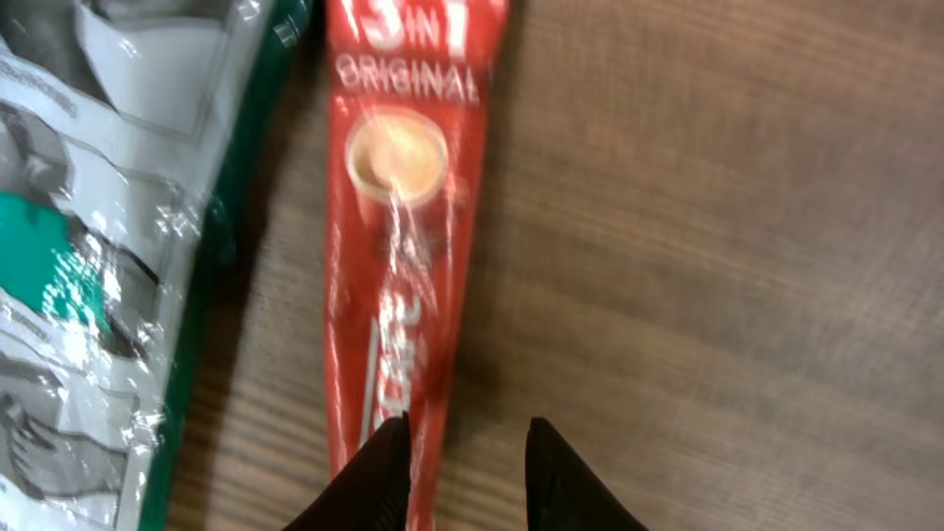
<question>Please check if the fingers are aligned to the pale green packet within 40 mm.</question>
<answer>nope</answer>
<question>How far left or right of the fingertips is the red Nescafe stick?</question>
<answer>It's 9 mm to the left.</answer>
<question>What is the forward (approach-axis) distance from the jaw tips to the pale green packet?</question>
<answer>Around 17 mm forward.</answer>
